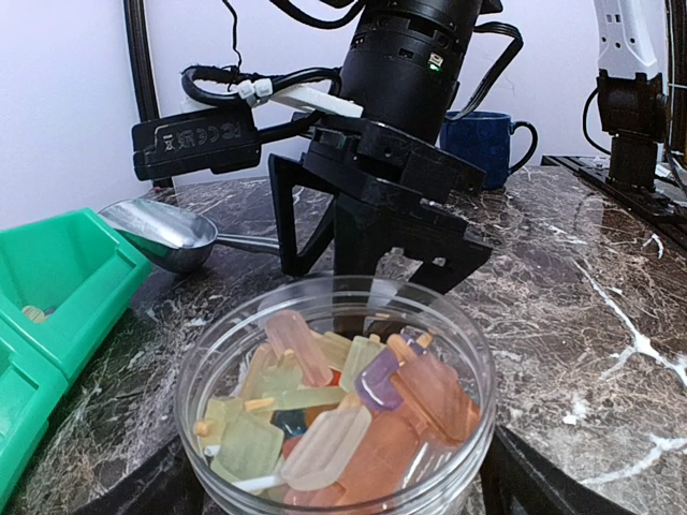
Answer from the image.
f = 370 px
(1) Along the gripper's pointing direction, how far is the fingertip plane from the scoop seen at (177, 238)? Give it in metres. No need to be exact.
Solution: About 0.19 metres.
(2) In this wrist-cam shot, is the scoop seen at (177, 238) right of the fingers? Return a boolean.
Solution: False
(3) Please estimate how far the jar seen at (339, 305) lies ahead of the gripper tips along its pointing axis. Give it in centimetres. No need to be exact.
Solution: Still 4 centimetres.
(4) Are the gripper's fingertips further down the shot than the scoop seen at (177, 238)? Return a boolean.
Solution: True.
